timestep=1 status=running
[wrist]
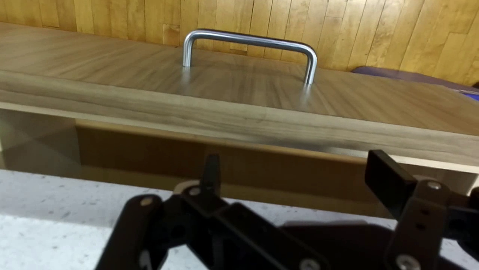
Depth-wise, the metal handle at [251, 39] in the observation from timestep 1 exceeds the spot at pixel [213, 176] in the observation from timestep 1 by 85mm.
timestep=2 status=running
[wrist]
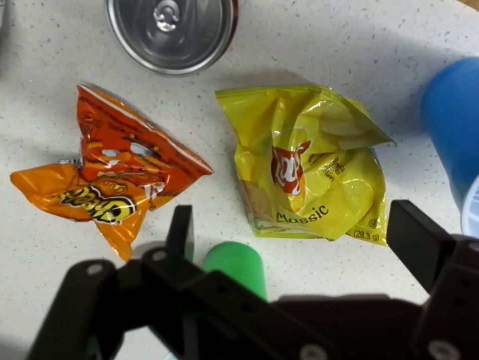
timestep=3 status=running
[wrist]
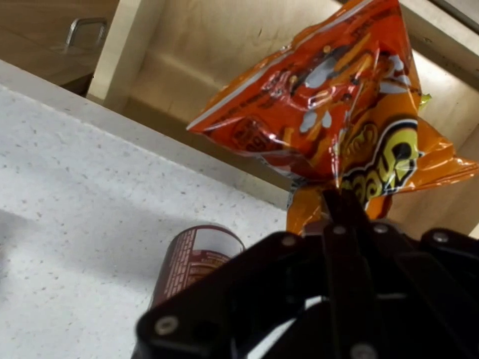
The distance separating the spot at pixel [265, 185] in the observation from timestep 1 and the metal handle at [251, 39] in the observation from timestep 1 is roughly 164mm.
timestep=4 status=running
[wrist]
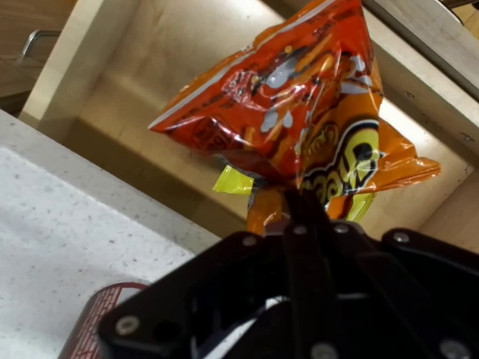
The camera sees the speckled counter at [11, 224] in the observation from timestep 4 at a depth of 194mm.
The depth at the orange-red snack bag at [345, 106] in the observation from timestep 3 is 154mm.
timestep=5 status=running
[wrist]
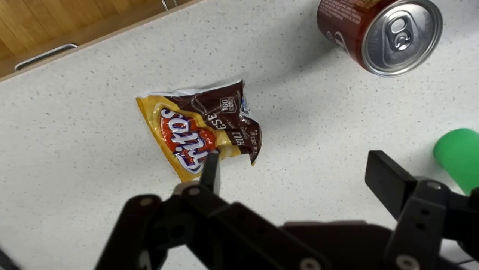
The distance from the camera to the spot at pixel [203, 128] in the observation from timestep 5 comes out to 313mm.
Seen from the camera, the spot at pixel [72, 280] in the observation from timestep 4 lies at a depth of 208mm.
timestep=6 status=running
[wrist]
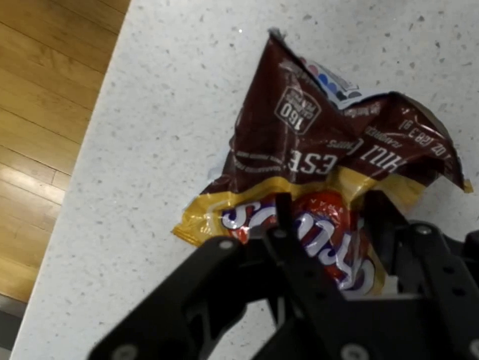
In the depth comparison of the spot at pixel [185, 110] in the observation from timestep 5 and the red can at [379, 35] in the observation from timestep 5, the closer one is the red can at [379, 35] in the observation from timestep 5.
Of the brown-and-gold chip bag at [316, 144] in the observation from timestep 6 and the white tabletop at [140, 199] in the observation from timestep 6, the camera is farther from the white tabletop.
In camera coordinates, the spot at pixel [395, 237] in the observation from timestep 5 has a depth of 77mm.
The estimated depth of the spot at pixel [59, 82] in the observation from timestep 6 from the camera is 1056mm.
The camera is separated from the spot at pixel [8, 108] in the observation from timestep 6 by 1099mm.
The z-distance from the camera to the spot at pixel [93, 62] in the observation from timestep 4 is 274mm.
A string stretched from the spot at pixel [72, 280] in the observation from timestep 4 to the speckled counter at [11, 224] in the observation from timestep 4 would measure 45mm.
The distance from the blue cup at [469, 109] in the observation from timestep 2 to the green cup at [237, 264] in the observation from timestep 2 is 216mm.
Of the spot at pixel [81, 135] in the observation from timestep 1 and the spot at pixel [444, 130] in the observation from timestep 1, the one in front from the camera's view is the spot at pixel [444, 130] in the observation from timestep 1.
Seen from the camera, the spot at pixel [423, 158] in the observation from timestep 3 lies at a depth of 158mm.
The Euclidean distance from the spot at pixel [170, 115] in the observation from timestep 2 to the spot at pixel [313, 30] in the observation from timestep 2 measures 122mm.
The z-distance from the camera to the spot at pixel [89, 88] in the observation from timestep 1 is 160mm.
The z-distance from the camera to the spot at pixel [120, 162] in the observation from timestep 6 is 201mm.
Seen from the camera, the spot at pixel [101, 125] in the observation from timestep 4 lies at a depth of 330mm.
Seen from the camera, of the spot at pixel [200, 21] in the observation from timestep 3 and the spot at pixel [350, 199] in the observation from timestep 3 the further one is the spot at pixel [200, 21] in the observation from timestep 3.
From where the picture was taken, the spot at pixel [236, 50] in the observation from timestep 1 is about 924mm away.
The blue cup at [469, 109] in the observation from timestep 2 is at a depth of 202mm.
